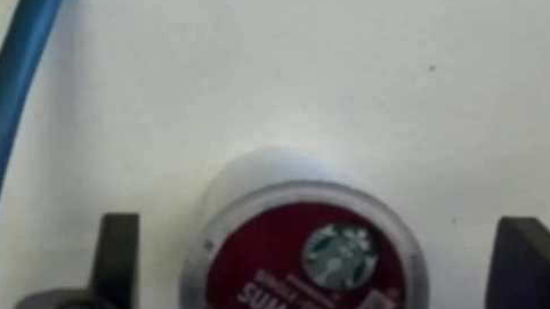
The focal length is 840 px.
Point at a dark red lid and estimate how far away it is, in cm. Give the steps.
Position in the image: (304, 293)
Endpoints: (180, 297), (427, 297)
Size in the image = 427 - 180 = 247 px
True size ~ 4.9 cm
Distance from the camera = focal length * true size / size in the image = 840 * 4.9 / 247 = 16.7 cm
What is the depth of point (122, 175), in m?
0.200
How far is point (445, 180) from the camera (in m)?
0.199
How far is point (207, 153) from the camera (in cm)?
19.8
